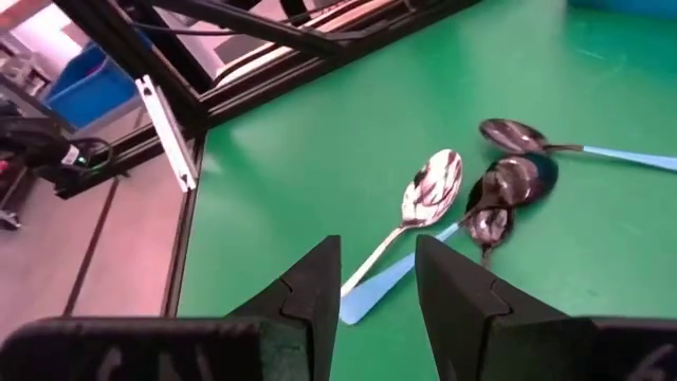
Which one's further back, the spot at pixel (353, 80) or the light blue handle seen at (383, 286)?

spot at pixel (353, 80)

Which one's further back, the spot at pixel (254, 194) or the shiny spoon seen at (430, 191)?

spot at pixel (254, 194)

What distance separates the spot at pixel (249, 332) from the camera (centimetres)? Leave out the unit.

3.5

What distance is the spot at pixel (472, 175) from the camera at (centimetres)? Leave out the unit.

28.3

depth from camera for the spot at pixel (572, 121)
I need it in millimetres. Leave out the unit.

276

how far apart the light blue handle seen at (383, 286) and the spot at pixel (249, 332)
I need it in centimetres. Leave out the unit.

22.3

